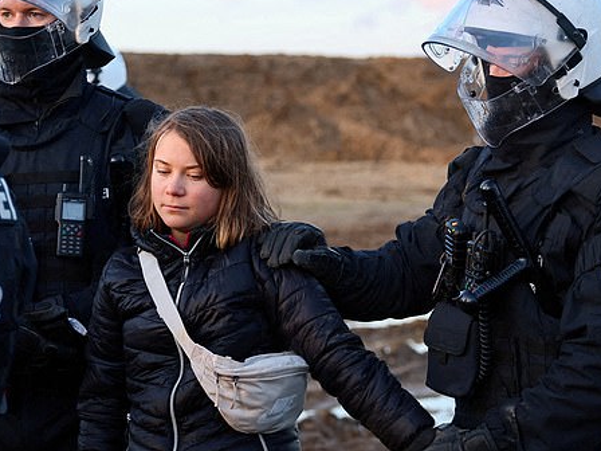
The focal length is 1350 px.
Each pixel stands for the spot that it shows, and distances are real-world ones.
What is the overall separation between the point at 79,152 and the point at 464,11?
4.46 feet

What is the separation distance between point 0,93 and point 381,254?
4.73ft

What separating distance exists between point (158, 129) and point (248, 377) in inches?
30.9

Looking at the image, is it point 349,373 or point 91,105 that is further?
point 91,105

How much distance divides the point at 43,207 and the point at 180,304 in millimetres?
910

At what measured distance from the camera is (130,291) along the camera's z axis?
3.76 metres

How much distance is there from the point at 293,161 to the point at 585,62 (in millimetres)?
32123

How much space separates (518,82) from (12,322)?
5.17 feet

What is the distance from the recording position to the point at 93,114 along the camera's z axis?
14.9 ft

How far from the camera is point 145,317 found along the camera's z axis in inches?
147

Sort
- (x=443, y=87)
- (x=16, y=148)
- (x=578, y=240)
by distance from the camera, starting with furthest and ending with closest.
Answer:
(x=443, y=87) > (x=16, y=148) > (x=578, y=240)

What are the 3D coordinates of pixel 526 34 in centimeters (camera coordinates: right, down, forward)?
(64, -54, 384)

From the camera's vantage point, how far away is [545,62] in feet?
12.5

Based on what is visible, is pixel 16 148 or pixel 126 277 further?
pixel 16 148

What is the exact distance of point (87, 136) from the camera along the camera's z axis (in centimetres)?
449

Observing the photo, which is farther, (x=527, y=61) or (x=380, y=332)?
(x=380, y=332)

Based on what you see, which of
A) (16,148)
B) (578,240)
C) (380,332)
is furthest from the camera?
(380,332)

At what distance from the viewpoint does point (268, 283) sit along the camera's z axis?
3740 millimetres

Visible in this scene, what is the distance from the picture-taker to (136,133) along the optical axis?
4.56m

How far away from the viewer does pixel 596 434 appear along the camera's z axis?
3.48m

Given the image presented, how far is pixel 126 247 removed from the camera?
13.6 ft

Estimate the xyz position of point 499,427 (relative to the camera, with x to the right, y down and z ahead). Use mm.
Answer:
(516, 523, 3518)

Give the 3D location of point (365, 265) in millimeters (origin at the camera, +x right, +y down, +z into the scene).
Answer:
(195, 118, 4056)
